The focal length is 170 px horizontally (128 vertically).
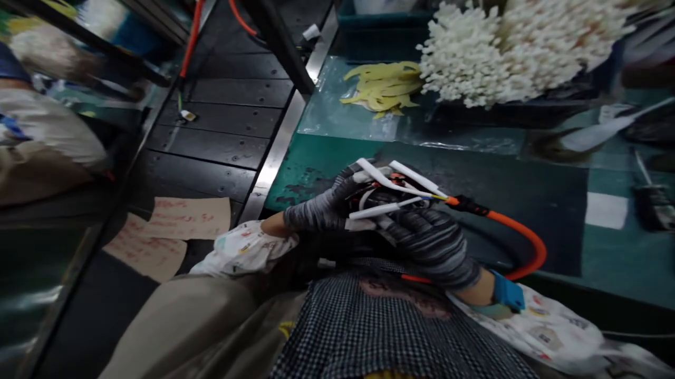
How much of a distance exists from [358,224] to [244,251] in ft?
0.546

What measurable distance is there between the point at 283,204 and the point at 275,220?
0.112m

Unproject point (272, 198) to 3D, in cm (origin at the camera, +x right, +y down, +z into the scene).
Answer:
(-13.3, 2.3, 34.9)

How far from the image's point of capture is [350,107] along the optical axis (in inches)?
13.60

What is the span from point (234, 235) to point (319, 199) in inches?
6.12

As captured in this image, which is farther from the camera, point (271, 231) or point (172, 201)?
point (172, 201)

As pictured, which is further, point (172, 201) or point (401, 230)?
point (172, 201)

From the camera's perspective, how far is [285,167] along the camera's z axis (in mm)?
354

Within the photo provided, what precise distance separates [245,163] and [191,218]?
0.229 meters

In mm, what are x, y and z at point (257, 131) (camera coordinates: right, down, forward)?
(-182, -183, 388)

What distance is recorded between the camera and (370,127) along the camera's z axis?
1.063 feet

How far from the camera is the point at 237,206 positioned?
37.1 cm

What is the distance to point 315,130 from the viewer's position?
34.9 cm

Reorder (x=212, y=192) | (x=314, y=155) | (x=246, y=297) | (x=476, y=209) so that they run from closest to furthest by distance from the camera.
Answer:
(x=476, y=209)
(x=246, y=297)
(x=314, y=155)
(x=212, y=192)

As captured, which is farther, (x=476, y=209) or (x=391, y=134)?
(x=391, y=134)

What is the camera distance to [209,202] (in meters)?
0.394

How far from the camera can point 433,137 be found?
300 mm

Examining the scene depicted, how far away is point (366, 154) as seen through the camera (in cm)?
32.1

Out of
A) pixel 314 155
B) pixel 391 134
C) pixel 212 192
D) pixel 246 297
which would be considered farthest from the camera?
pixel 212 192

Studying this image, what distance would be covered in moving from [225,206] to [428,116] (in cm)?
48.3

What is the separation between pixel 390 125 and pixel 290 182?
0.810 feet

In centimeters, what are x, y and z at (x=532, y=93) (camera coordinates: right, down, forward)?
(21.2, -13.9, 17.8)

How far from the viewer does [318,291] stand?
0.214 meters
